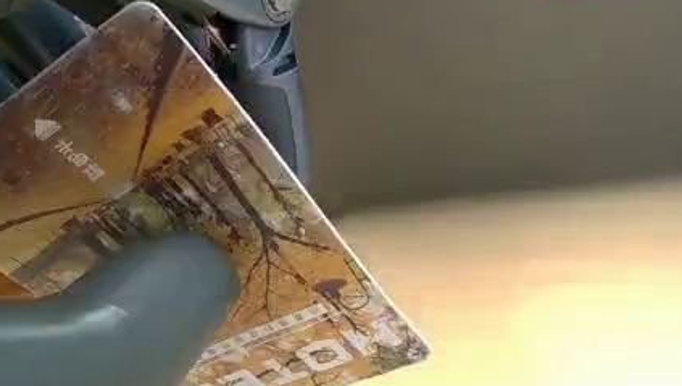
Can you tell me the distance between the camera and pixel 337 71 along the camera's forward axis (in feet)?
1.03

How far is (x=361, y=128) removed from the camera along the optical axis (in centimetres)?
33.4

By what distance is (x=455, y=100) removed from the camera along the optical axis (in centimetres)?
32.5

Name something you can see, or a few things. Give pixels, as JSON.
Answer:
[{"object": "brown printed card", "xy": [165, 197]}]

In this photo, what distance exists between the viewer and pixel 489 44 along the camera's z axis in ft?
1.01

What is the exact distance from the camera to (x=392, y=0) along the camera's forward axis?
11.54 inches

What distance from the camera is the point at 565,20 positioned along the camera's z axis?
0.985 feet
